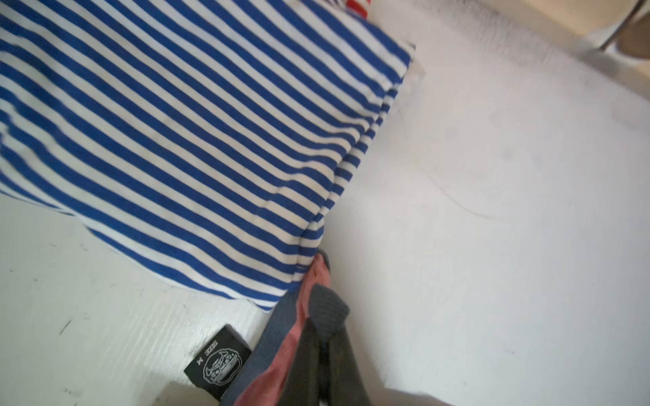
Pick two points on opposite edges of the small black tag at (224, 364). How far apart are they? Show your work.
Physical span ≈ 3.3 cm
Edge pixels: (203, 347), (236, 375)
Span in the image = √((236 − 203)² + (375 − 347)²) = 43 px
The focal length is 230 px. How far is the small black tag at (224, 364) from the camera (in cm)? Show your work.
Depth = focal length × physical span ÷ span in the image = 230 × 3.3 ÷ 43 = 17.7 cm
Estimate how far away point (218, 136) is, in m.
0.133
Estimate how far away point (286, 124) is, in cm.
13.9
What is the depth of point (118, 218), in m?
0.110
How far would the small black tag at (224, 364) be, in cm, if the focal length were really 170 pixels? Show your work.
Depth = focal length × physical span ÷ span in the image = 170 × 3.3 ÷ 43 = 13.0 cm
